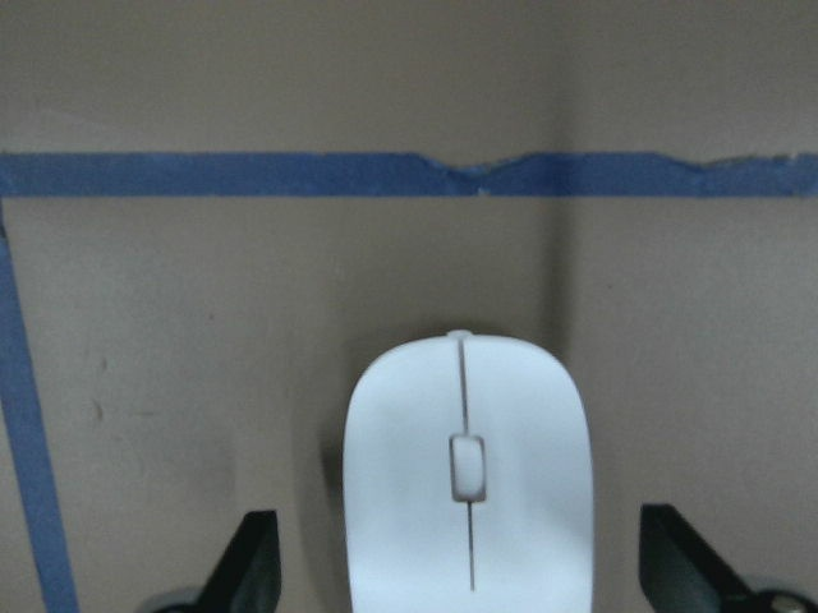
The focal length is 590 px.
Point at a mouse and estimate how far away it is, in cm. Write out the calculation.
Position in the image: (469, 475)
Endpoints: (343, 471), (591, 471)
Apparent size = 591 − 343 = 248 px
Physical size ≈ 5.6 cm
Depth = focal length × physical size ÷ apparent size = 590 × 5.6 ÷ 248 = 13.3 cm
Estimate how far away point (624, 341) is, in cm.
14.6
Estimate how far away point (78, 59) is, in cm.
12.9
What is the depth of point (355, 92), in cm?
13.1
